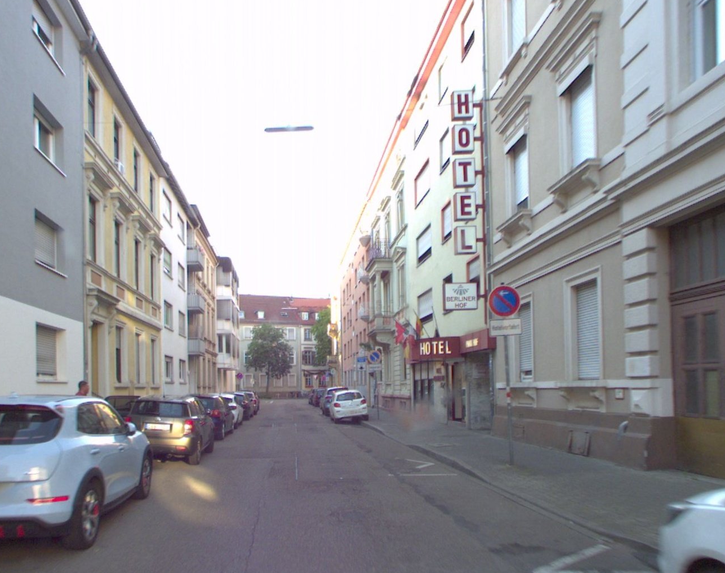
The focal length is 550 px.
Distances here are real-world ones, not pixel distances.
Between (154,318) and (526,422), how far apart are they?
16.5 metres

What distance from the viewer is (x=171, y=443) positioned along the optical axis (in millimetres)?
10765

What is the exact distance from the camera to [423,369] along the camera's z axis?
24881mm

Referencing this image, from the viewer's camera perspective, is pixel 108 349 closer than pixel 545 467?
No

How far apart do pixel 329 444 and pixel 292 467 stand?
4877 mm

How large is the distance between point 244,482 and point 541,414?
7756 millimetres

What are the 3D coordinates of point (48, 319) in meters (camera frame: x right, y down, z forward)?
(-7.69, 0.72, 12.51)

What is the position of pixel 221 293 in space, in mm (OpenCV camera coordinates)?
(-12169, 584, 46094)

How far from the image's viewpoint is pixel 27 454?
14.8ft

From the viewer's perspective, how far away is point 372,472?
32.5ft

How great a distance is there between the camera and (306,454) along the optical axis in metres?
12.5

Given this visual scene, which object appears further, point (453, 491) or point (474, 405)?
point (474, 405)

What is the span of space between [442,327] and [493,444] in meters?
9.26

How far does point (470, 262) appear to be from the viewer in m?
19.4

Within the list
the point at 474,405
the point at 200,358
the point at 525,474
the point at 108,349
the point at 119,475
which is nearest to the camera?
the point at 119,475

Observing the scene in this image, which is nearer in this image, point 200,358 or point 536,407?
point 536,407

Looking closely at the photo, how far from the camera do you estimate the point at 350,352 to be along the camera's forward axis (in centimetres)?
5282

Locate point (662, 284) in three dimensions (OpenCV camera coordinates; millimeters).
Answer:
(4716, 63, 9723)

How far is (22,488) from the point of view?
4.14 m

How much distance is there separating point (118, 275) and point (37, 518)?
16.3 meters

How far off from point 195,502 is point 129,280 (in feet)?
49.5

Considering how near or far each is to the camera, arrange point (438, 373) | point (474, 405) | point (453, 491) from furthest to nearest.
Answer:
point (438, 373) → point (474, 405) → point (453, 491)

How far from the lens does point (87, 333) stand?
14.9 metres
